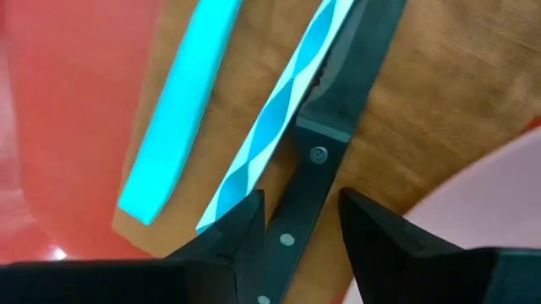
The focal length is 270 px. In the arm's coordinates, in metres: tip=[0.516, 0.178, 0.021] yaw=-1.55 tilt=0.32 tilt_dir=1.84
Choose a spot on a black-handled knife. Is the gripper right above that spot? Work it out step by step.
Black-handled knife: pixel (325, 143)
Where the gripper would land: (302, 198)
Error right in the picture: about 0.008 m
Error up in the picture: about 0.026 m
Picture right, in the arm's axes = (cos(yaw), sin(yaw)) = (cos(-1.55), sin(-1.55)) = (0.021, -1.000)
Picture up, in the arm's axes = (-sin(yaw), cos(yaw)) = (1.000, 0.021)
Move = error right * picture right + error up * picture up = 0.008 * (0.021, -1.000) + 0.026 * (1.000, 0.021) = (0.026, -0.007) m
New position = tip + move = (0.516, 0.178) + (0.026, -0.007) = (0.542, 0.171) m
Length of the move = sqrt(0.026^2 + (-0.007)^2) = 0.027 m
Lined up (within 0.02 m)? 0.027 >= 0.02, so no
